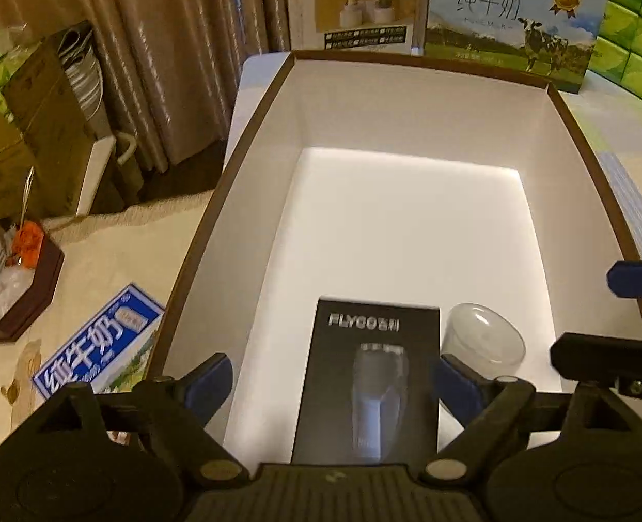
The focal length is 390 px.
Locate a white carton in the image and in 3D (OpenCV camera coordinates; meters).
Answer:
(353, 0), at (0.032, -0.281, 0.345)

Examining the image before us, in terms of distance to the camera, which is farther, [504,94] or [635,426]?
[504,94]

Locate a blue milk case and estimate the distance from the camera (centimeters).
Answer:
[510,5], 39.0 centimeters

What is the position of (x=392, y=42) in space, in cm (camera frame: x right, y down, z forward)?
(8.4, -26.4, 40.4)

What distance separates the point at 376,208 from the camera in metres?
0.343

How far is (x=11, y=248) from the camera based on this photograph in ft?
2.058

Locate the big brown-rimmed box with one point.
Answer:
[262,108]

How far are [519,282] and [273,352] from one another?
0.205m

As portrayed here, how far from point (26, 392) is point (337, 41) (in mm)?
740

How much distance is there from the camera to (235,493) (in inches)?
2.11

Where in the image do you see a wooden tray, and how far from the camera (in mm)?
[24,303], 569 mm

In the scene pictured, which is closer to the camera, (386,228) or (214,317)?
(214,317)

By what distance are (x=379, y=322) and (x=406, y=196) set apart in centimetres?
16.1

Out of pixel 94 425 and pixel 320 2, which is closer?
pixel 94 425

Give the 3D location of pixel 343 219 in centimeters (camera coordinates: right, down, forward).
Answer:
(1.9, -3.6, 33.6)

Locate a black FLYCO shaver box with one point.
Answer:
(368, 382)

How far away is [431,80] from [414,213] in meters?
0.120

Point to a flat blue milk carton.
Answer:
[97, 346]

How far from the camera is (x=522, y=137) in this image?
322 mm

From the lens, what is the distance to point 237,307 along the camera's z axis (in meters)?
0.257

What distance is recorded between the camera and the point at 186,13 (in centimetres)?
99.5

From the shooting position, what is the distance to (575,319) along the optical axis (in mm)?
240

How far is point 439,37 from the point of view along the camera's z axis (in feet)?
1.477
